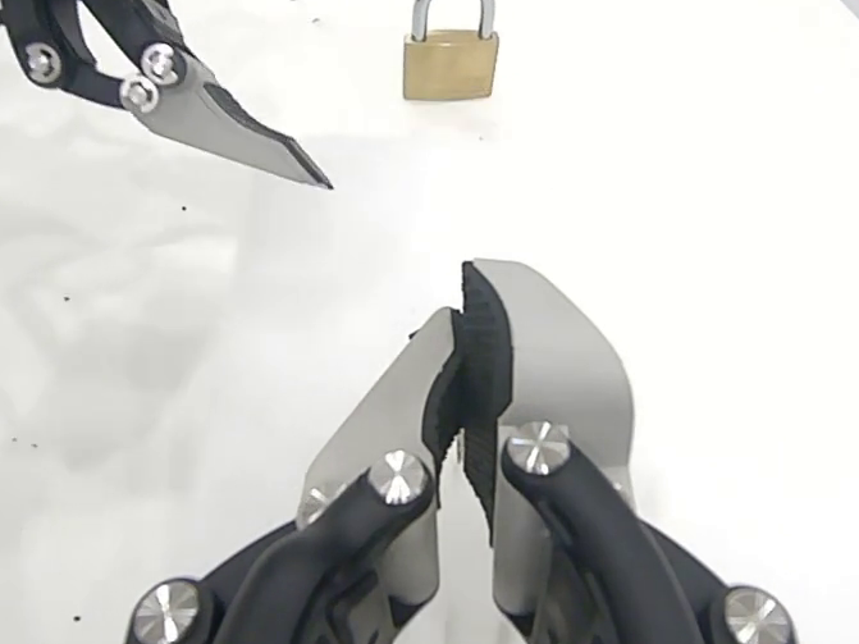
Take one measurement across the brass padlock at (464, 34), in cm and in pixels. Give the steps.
Actual size ≈ 4.0 cm
Endpoints: (410, 34), (496, 34)
Size in the image = 496 − 410 = 86 px
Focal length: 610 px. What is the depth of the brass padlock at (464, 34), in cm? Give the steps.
Depth = focal length × actual size ÷ size in the image = 610 × 4.0 ÷ 86 = 28.4 cm
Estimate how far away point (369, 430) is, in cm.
9.7
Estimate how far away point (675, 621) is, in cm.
6.5
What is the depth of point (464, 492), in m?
0.192
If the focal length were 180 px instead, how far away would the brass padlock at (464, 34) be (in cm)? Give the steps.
Depth = focal length × actual size ÷ size in the image = 180 × 4.0 ÷ 86 = 8.4 cm
